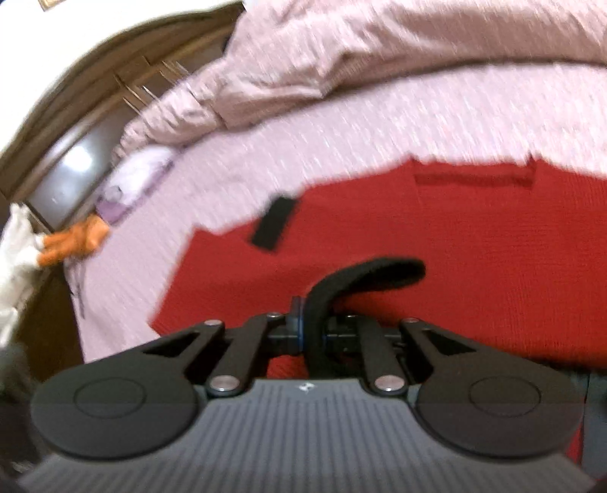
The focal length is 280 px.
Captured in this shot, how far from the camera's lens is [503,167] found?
0.232m

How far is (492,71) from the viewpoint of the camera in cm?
37.0

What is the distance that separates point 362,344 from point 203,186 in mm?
538

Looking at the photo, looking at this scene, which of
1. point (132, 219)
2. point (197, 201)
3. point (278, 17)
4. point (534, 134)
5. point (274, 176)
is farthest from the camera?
point (278, 17)

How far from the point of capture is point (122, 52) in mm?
1025

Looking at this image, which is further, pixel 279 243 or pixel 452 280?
pixel 279 243

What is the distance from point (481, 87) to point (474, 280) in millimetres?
367

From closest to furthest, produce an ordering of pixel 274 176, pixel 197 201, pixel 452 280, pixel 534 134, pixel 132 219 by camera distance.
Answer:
pixel 452 280, pixel 534 134, pixel 274 176, pixel 197 201, pixel 132 219

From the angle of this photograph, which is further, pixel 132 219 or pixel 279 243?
pixel 132 219

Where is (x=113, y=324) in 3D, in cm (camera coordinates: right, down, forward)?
(-32.2, 15.4, 36.9)

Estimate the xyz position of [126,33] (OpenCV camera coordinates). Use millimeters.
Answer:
(-992, -1090, 1012)

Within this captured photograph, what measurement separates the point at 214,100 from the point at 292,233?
585 millimetres

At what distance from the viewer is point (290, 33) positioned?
1.816 feet

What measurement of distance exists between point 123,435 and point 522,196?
29.2cm

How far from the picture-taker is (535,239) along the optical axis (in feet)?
0.554

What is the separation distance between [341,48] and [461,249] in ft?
1.490

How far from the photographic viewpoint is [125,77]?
1.071m

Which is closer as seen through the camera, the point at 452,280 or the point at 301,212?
the point at 452,280

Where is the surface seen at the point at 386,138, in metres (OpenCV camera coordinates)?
(0.112, -0.131, 0.374)

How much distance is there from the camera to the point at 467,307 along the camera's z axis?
0.533 feet

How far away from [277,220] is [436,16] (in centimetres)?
46.9

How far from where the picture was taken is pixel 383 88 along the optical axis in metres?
0.485

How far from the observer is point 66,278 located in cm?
67.7
